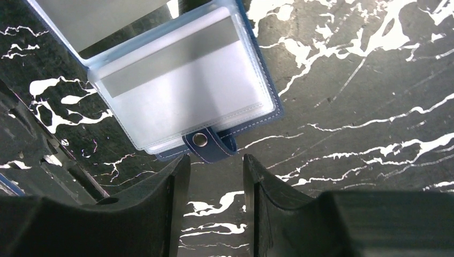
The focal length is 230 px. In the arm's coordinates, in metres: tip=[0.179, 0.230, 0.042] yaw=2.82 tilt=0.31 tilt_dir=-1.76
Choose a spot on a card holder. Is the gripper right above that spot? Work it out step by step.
Card holder: at (182, 82)
Going straight down, the gripper lands at: (216, 150)
Error right in the image: about -0.018 m
Error up in the image: about 0.047 m
Image right, in the arm's axes = (cos(yaw), sin(yaw)) = (cos(2.82), sin(2.82)) = (-0.949, 0.316)
Image up, in the arm's axes = (-sin(yaw), cos(yaw)) = (-0.316, -0.949)
Move = error right * image right + error up * image up = -0.018 * (-0.949, 0.316) + 0.047 * (-0.316, -0.949) = (0.002, -0.050) m
New position = tip + move = (0.179, 0.230) + (0.002, -0.050) = (0.181, 0.180) m
Length of the move = sqrt(0.002^2 + (-0.050)^2) = 0.050 m
Lined up (within 0.02 m)? 0.050 >= 0.02, so no
